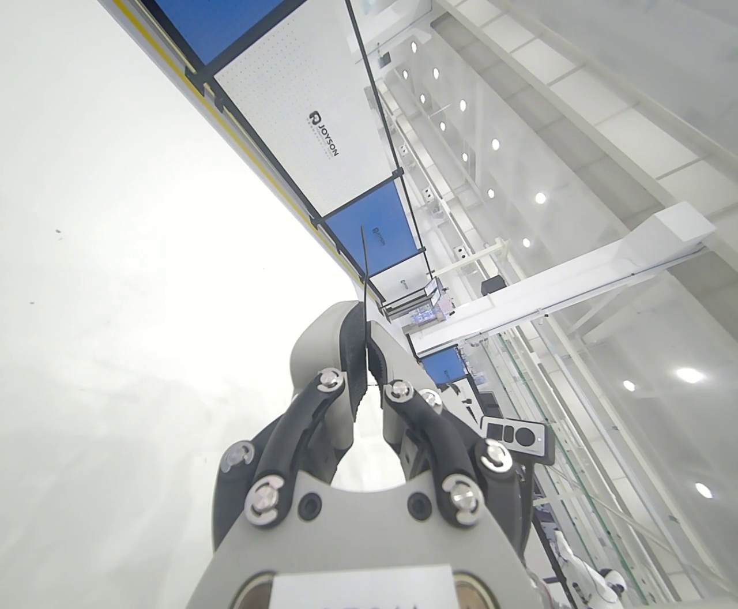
Query: distance from camera to the spot at <368, 462>, in centimeters?
Result: 41 centimetres
Query: How much distance separates the camera from the spot at <529, 364>, in centimeters?
Result: 494 centimetres
Query: Compare the depth of the spot at <520, 72> and the spot at <539, 260>; which is closer to the camera?
Result: the spot at <520, 72>
Query: Find the distance between the spot at <561, 356> and the camera. (Unit: centimeters)
Result: 449 centimetres
Query: Distance of the spot at <479, 189> from the lens, in centimeters?
Result: 507 centimetres
Query: How far apart are the spot at <561, 356> and the spot at <368, 462> in real space, point to point, in centimeters?
Result: 534 centimetres
